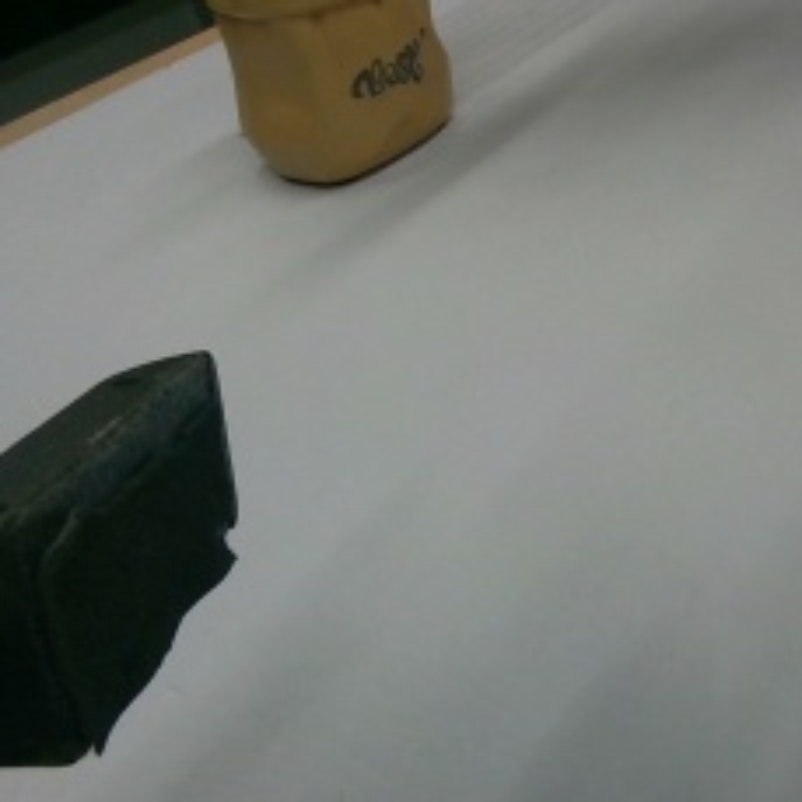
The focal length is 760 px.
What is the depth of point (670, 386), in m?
0.190
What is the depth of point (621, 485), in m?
0.171
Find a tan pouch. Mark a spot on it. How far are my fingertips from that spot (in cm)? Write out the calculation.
Where the fingertips would meet: at (552, 387), depth: about 10.8 cm
Tan pouch: at (341, 64), depth: about 26.0 cm
Ahead = object depth - fingertip depth = 26.0 - 10.8 = 15.2 cm
Right of the fingertips: about -6.5 cm
Down from the fingertips: about -11.7 cm
Distance = sqrt(ahead^2 + right^2 + down^2) = sqrt(15.2^2 + (-6.5)^2 + (-11.7)^2) = 20.3 cm
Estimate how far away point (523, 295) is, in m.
0.225
